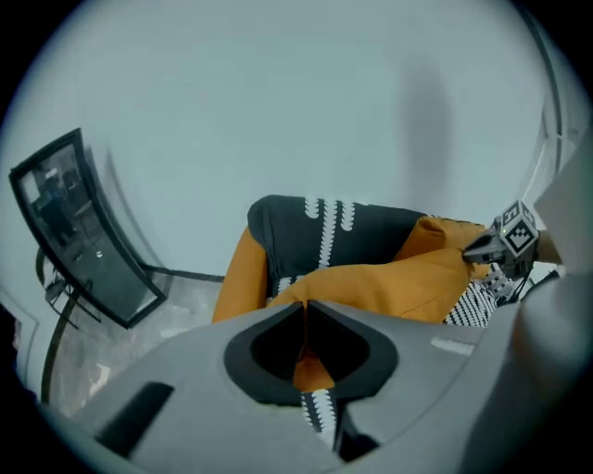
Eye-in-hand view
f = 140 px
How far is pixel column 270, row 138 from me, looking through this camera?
14.2 inches.

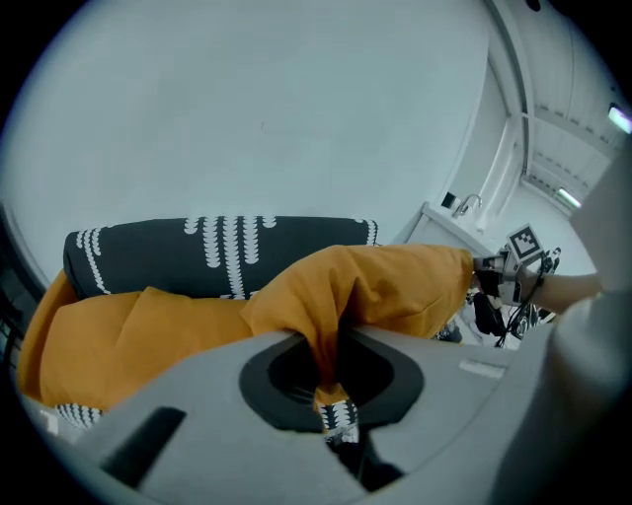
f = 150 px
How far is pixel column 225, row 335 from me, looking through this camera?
11.5 inches.

